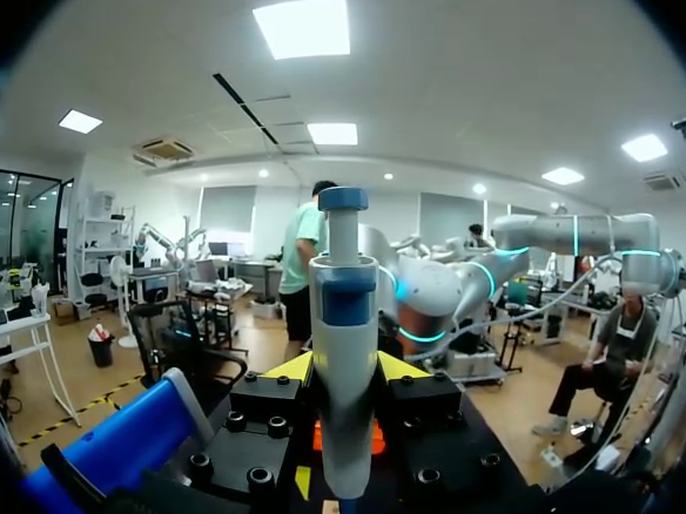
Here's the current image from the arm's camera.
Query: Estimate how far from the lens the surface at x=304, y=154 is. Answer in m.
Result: It's about 3.685 m away.
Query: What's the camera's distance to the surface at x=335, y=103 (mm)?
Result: The camera is 2228 mm from the surface at x=335, y=103.
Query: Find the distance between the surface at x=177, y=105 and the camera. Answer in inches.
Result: Around 73.3 in.
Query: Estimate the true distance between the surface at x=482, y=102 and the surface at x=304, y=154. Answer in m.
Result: I'd say 2.721 m.
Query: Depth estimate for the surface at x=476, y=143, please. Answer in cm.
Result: Depth: 268.6 cm.
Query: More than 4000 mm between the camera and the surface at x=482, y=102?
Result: no
